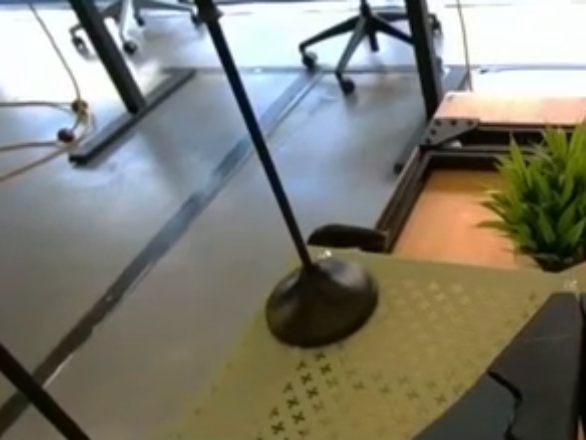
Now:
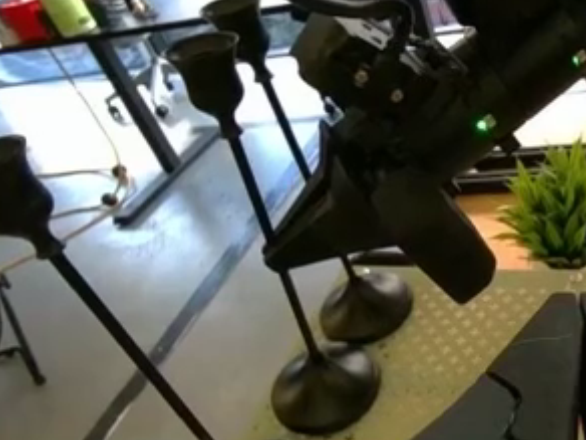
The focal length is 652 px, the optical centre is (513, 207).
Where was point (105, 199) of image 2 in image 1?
[61, 135]
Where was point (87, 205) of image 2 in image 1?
[41, 140]
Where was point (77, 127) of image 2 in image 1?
[36, 55]
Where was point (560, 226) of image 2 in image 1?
[554, 218]
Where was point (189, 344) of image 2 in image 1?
[141, 294]
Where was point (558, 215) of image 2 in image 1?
[553, 207]
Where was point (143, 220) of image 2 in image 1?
[101, 160]
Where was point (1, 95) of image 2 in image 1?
out of view
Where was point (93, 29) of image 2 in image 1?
out of view
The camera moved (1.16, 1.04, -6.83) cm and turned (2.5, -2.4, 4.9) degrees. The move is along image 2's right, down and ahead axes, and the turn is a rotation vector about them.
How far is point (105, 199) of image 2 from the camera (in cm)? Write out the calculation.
Same point in image 1: (61, 135)
Lens distortion: too large to triangulate
Depth by eye ~ 292.3 cm
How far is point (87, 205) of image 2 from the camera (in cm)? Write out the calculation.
Same point in image 1: (41, 140)
Lens distortion: too large to triangulate
Depth by eye ~ 292.9 cm
